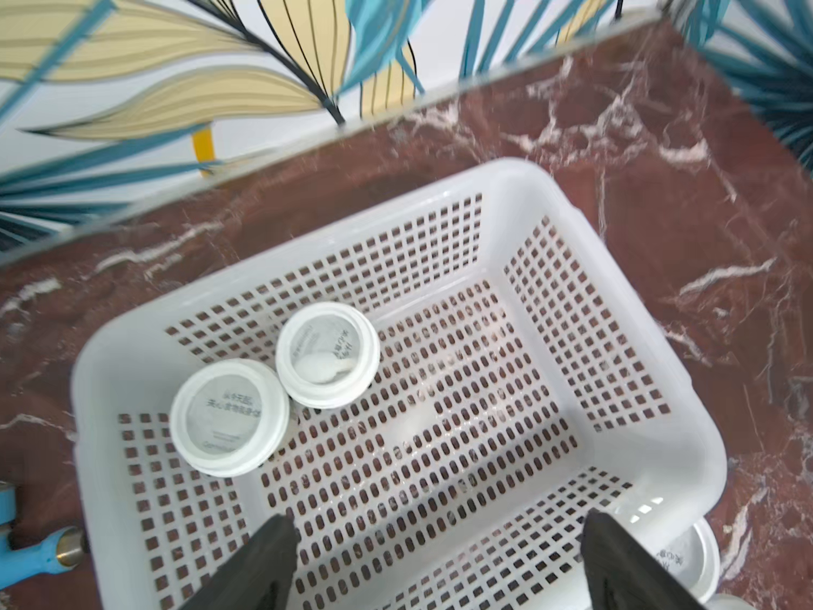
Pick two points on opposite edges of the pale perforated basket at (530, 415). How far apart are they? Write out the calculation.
True size: about 35.8 cm
Opposite edges: (96, 574), (664, 338)
Size in the image = sqrt((664 - 96)^2 + (574 - 338)^2) = 615 px
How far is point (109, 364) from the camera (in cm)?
22.9
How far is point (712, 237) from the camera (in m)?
0.410
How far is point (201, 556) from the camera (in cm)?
23.4
